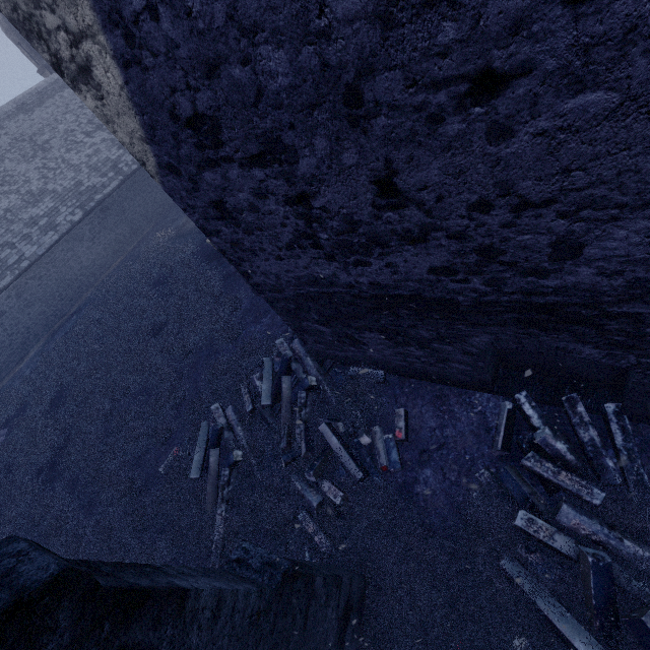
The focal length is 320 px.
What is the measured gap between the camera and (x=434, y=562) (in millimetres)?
3920

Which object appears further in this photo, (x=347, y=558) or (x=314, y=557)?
(x=314, y=557)

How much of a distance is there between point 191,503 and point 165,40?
22.0 feet

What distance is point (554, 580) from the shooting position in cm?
332

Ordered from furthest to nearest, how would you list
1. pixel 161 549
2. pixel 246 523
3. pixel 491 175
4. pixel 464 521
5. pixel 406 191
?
pixel 161 549, pixel 246 523, pixel 464 521, pixel 406 191, pixel 491 175

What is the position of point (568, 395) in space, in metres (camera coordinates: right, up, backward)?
(3.28, -0.95, -4.39)

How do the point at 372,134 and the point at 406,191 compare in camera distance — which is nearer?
the point at 372,134

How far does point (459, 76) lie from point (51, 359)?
17853 millimetres

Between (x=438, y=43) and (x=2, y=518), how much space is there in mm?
13040

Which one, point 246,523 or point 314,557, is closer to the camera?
point 314,557

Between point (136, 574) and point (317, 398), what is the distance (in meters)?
4.44

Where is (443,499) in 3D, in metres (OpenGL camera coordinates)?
(1.64, -2.41, -4.50)

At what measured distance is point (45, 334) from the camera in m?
18.3

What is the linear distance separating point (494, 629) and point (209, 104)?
5.75 m

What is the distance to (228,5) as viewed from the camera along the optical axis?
2.09 m

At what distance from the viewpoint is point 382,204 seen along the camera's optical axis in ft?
9.30

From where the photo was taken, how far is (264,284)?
5.27 metres

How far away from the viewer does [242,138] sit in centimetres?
295

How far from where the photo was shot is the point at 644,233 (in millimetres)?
2129

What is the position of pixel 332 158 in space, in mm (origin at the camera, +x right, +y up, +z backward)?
(63, 1370, -2682)

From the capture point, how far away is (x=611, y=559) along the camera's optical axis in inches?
125

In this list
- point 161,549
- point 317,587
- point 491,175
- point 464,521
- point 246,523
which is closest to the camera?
point 491,175

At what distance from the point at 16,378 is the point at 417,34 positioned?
21677mm
